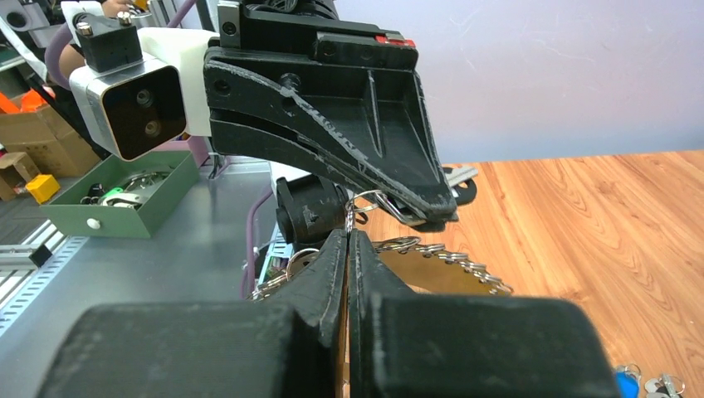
The spot at 383,157 is how far from the spot at 443,338?
A) 4.8 inches
B) 2.4 inches
=> A) 4.8 inches
Of the spot at 443,63 and the spot at 662,345, which is a longer way from the camera?
A) the spot at 443,63
B) the spot at 662,345
=> A) the spot at 443,63
Along the viewing direction, how far away is the spot at 469,171?
A) 0.6 inches
B) 1.4 inches
C) 6.5 inches
D) 3.0 inches
=> C) 6.5 inches
how far apart the spot at 443,63 and the spot at 345,24
A) 63.1 inches
B) 20.5 inches
C) 35.9 inches
D) 110.8 inches
=> B) 20.5 inches
Which is closest to the camera between the spot at 276,156 and the spot at 443,338?
A) the spot at 443,338
B) the spot at 276,156
=> A) the spot at 443,338
Of the spot at 345,24 and the spot at 383,157, which sits deeper in the scene?
A) the spot at 383,157
B) the spot at 345,24
=> B) the spot at 345,24
Please estimate how far the spot at 276,156 lies from the spot at 469,171.
A) 3.6 inches
B) 1.5 inches
C) 1.0 inches
D) 2.3 inches
=> A) 3.6 inches
